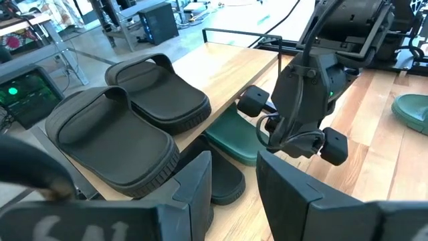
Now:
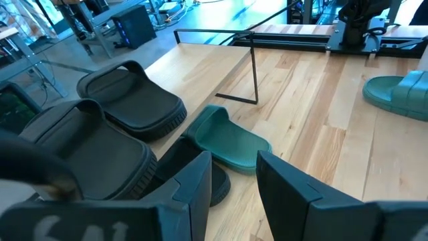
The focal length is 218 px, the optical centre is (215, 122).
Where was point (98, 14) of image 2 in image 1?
[125, 8]
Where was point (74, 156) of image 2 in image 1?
[99, 141]
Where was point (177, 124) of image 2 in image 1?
[201, 120]
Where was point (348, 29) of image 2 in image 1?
[380, 43]
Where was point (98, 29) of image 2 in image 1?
[124, 22]
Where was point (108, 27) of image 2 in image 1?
[132, 22]
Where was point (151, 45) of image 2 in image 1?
[173, 42]
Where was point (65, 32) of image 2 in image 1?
[92, 23]
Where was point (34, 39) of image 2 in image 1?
[63, 27]
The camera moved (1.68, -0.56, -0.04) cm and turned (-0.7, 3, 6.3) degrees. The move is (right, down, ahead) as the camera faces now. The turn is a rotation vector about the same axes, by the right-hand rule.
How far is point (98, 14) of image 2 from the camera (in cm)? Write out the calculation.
Match in image 1: (125, 8)
Lens distortion: small
Without the rotation = (125, 8) rotated by (0.7, -3, -6.3) degrees = (98, 13)
Parallax in y = 13 - 14 = -1 px, too small to triangulate
Depth ≈ 310.0 cm
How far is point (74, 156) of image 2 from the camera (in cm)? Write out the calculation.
Match in image 1: (99, 141)
Lens distortion: small
Without the rotation = (99, 141) rotated by (0.7, -3, -6.3) degrees = (87, 152)
Parallax in x = 87 - 74 = 13 px
Pixels from centre = 87 - 215 = -128 px
Depth = (focal length * move right - pixels from centre * move ahead) / parallax = (218 * 1.68 - (-128) * (-0.04)) / 13 = (366.24 - 5.12) / 13 = 361.12 / 13 = 27.8 cm
